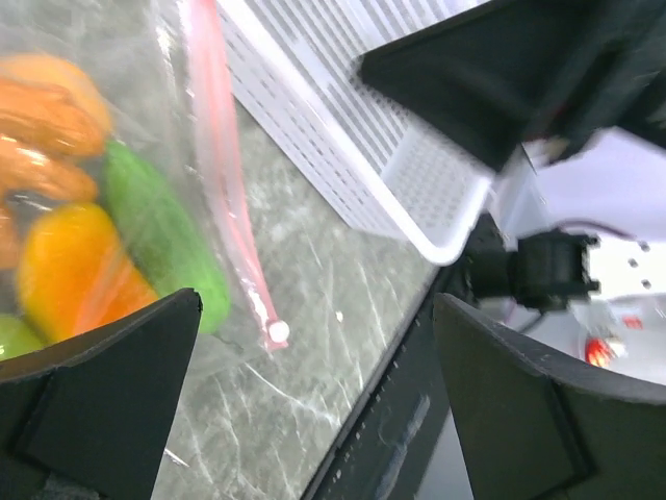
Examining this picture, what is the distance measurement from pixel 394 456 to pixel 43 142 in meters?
0.40

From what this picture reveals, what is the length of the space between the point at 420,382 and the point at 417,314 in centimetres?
7.6

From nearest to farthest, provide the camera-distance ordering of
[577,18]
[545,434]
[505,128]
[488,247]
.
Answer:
1. [545,434]
2. [577,18]
3. [505,128]
4. [488,247]

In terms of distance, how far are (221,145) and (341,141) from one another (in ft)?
0.37

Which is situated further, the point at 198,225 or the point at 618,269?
the point at 618,269

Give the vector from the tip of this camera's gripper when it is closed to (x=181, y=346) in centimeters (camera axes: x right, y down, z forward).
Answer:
(-4.3, 1.3, -1.8)

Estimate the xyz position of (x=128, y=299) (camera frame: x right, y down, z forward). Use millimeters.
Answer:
(-113, 26, 226)

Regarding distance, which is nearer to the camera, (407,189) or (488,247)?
(407,189)

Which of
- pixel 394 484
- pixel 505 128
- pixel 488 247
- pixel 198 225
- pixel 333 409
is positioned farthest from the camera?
pixel 488 247

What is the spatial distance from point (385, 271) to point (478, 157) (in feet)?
0.90

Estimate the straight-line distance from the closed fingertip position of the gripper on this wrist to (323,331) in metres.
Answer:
0.23

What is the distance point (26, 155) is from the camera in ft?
0.60

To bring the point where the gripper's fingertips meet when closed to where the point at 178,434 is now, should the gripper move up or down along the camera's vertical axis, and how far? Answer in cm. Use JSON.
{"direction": "down", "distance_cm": 11.0}

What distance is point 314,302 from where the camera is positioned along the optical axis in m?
0.37

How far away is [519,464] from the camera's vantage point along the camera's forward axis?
3.14 inches

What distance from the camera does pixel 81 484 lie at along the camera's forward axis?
0.08 meters

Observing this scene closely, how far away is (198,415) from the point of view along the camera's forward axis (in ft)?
0.96

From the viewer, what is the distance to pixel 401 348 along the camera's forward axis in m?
0.44

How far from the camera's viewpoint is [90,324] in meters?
0.21

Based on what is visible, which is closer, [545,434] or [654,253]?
[545,434]

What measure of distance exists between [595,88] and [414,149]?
0.32 meters

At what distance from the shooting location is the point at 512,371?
0.276ft

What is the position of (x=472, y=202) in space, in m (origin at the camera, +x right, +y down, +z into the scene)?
(0.128, -0.045, 0.367)

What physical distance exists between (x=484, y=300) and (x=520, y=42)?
41.7 centimetres

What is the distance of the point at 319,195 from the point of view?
1.267ft

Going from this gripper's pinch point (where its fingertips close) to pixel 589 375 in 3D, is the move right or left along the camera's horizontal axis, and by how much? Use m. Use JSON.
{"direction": "right", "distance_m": 0.056}

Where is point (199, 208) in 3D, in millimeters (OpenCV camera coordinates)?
(-99, -33, 306)
